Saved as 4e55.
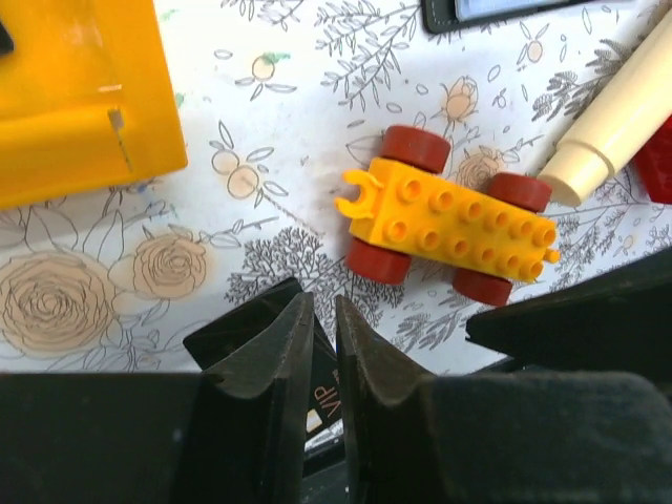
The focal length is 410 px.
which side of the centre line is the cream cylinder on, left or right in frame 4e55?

right

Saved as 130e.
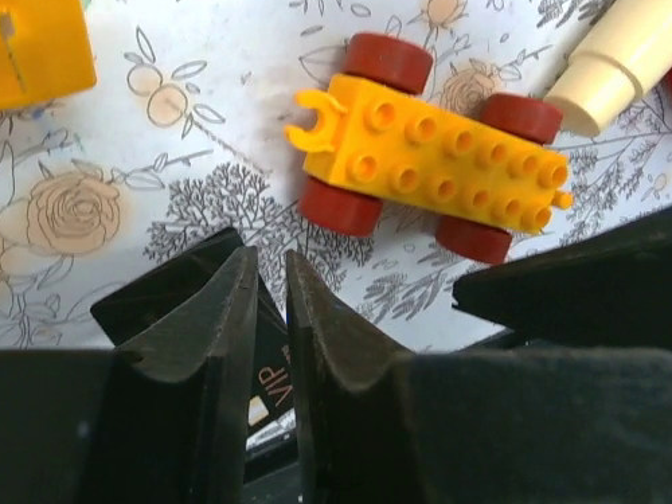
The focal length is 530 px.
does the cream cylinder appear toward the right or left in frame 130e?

right

